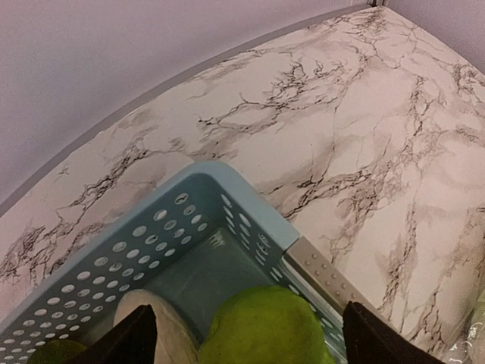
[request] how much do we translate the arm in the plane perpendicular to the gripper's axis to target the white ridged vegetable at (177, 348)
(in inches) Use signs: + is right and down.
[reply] (-1.6, +2.0)
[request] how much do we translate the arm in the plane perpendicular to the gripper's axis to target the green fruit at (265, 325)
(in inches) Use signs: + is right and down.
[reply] (+0.3, +0.8)
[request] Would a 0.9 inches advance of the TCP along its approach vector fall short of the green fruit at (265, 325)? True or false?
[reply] False.
